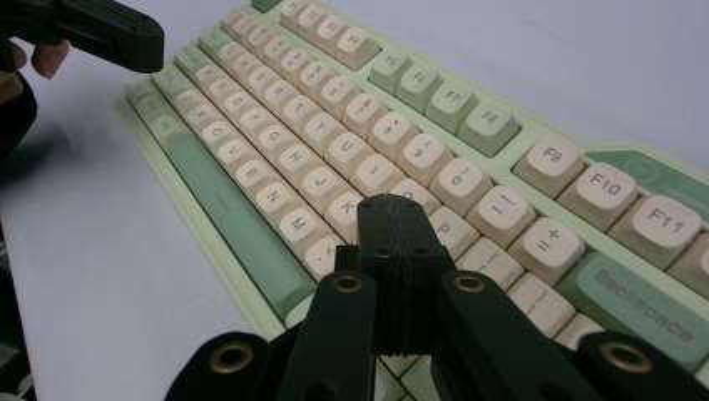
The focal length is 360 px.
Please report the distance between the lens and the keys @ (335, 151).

6.3 in

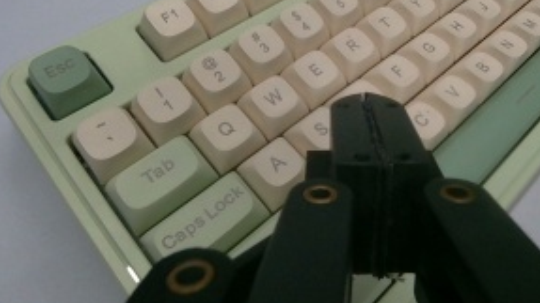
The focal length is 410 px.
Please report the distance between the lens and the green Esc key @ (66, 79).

4.9 in

